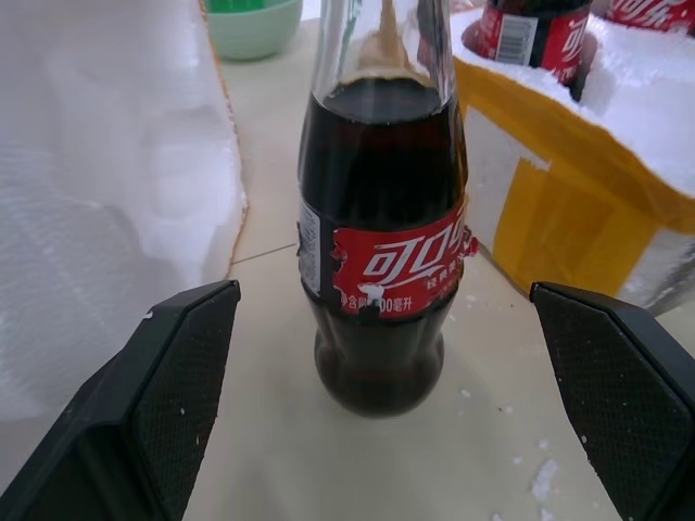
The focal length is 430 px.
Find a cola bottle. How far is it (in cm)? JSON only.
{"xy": [384, 174], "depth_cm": 11.2}
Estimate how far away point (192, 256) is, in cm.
22.1
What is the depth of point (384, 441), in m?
0.182
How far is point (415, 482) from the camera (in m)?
0.170
